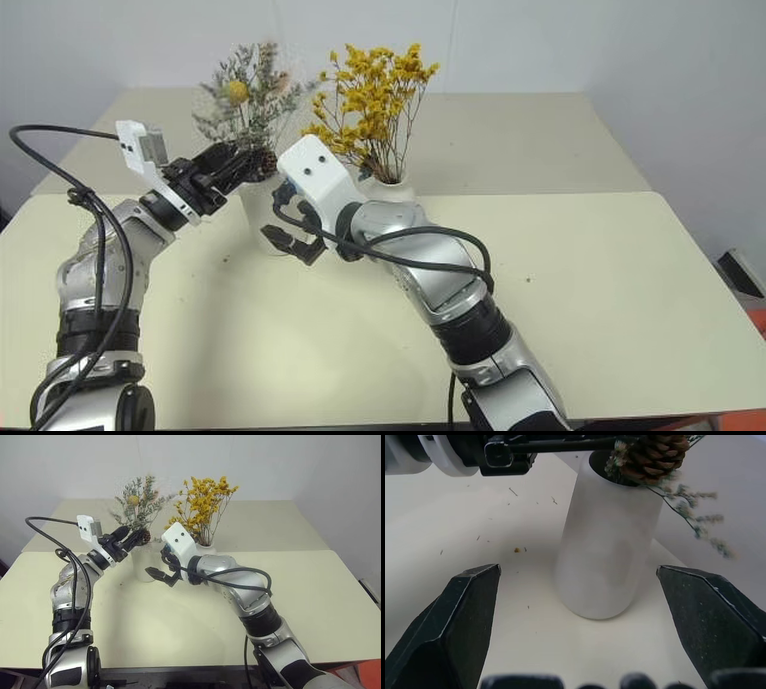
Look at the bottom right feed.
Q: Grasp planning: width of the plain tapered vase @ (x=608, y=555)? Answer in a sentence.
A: Side to side, the width of the plain tapered vase @ (x=608, y=555) is about 7.0 cm.
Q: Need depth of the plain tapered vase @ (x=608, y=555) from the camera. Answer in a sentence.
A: The depth of the plain tapered vase @ (x=608, y=555) is 19.9 cm.
